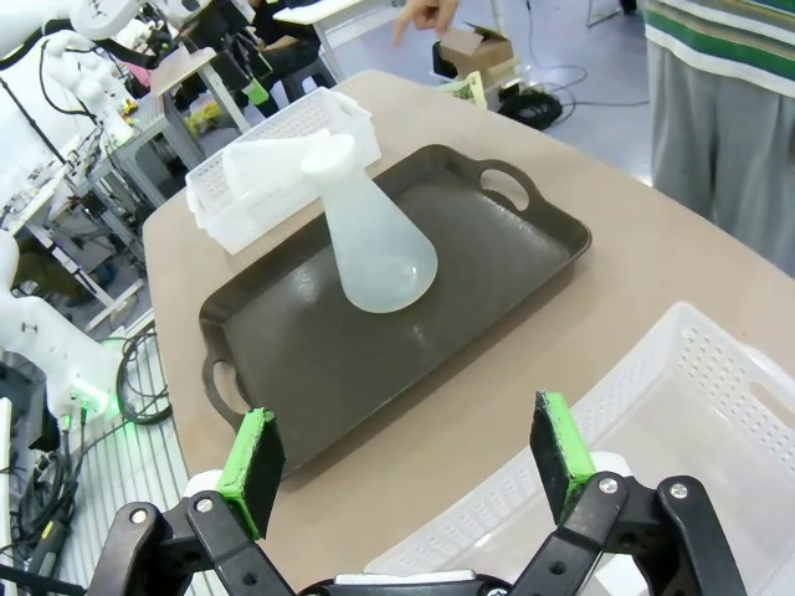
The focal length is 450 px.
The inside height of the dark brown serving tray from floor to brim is 24 millimeters.
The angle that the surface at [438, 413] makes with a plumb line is 90 degrees.
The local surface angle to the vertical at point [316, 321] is 89 degrees.
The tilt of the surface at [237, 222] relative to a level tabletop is 80 degrees.
